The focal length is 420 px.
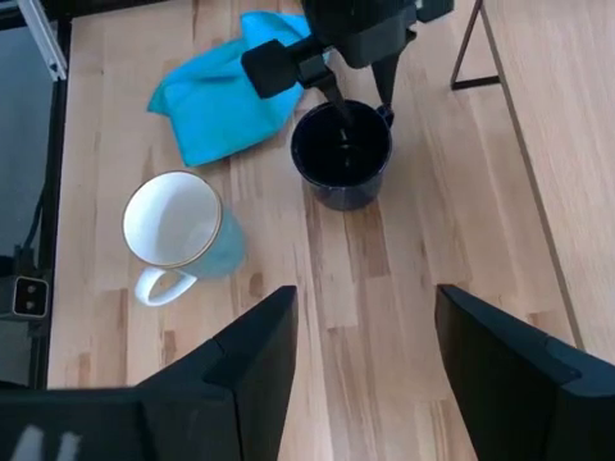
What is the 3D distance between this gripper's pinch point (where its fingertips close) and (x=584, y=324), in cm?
26.4

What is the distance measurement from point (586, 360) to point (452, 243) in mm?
426

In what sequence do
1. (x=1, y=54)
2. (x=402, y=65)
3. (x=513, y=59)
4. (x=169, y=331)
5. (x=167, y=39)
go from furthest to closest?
1. (x=1, y=54)
2. (x=167, y=39)
3. (x=402, y=65)
4. (x=169, y=331)
5. (x=513, y=59)

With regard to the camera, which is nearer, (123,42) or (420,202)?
(420,202)

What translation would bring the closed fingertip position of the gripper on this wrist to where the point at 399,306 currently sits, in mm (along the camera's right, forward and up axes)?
(86, 349, -66)

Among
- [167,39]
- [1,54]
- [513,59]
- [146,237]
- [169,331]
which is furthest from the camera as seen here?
[1,54]

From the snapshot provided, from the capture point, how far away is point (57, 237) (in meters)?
0.543

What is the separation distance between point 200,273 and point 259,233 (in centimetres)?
9.4

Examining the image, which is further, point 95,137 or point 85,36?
point 85,36

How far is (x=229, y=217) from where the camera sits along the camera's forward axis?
424 millimetres

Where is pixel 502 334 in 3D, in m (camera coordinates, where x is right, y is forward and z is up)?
(0.036, 0.073, -0.019)

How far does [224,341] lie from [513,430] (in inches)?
2.03

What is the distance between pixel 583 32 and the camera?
1.168ft

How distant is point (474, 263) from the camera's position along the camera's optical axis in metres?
0.460

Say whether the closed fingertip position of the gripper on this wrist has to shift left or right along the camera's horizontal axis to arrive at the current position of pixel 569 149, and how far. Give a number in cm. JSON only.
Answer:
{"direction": "right", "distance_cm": 19.9}

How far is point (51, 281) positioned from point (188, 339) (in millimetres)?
195

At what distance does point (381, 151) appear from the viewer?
0.432 meters

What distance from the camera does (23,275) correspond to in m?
0.494

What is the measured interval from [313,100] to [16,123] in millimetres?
1650

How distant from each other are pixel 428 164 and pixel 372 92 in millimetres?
126

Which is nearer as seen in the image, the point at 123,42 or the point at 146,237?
the point at 146,237

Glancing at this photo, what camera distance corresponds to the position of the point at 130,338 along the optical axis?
0.491 m

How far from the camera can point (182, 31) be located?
2.024 feet

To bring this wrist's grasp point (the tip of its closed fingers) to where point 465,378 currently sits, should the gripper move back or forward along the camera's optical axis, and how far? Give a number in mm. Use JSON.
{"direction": "back", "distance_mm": 23}

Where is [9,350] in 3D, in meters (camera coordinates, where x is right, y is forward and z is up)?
(-0.954, 1.379, -0.385)

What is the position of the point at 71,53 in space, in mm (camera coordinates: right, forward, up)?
(-350, 633, 264)

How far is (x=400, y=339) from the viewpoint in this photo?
447mm
